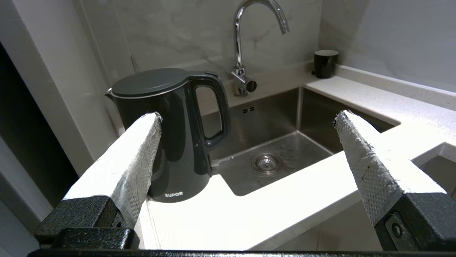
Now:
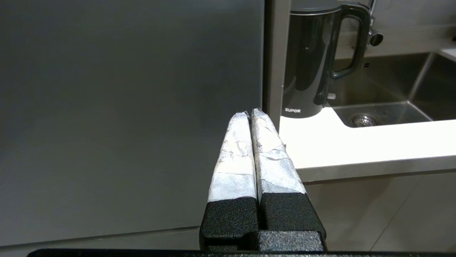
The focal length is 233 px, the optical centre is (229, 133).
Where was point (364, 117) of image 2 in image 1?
[265, 156]
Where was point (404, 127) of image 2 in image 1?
[291, 179]
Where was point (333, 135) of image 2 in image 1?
[223, 212]
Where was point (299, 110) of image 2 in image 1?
[181, 193]
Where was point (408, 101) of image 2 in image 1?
[298, 131]
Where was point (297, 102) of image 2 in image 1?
[176, 182]
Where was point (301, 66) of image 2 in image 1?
[164, 147]
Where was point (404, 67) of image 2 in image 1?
[284, 103]
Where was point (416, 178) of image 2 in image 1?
[317, 227]
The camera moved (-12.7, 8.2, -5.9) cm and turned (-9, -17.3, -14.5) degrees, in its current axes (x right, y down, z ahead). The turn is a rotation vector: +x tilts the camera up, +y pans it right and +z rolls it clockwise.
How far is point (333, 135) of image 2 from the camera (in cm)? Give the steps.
In image 1: (223, 212)
Lens distortion: small
Without the rotation = (223, 212) rotated by (9, 17.3, 14.5) degrees = (278, 180)
Disparity in x = 278 - 333 = -55 px
Pixels from centre = 278 - 229 = 49 px
Depth = (focal length × move right - pixels from centre × move ahead) / disparity = (233 × (-12.7) - 49 × (-5.9)) / (-55) = (-2959.1 - (-289.1)) / (-55) = -2670 / (-55) = 48.5 cm
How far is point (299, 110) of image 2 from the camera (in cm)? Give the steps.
In image 1: (181, 193)
Lens distortion: small
Without the rotation = (181, 193) rotated by (9, 17.3, 14.5) degrees = (243, 150)
Disparity in x = 243 - 299 = -56 px
Pixels from centre = 243 - 229 = 14 px
Depth = (focal length × move right - pixels from centre × move ahead) / disparity = (233 × (-12.7) - 14 × (-5.9)) / (-56) = (-2959.1 - (-82.6)) / (-56) = -2876.5 / (-56) = 51.4 cm
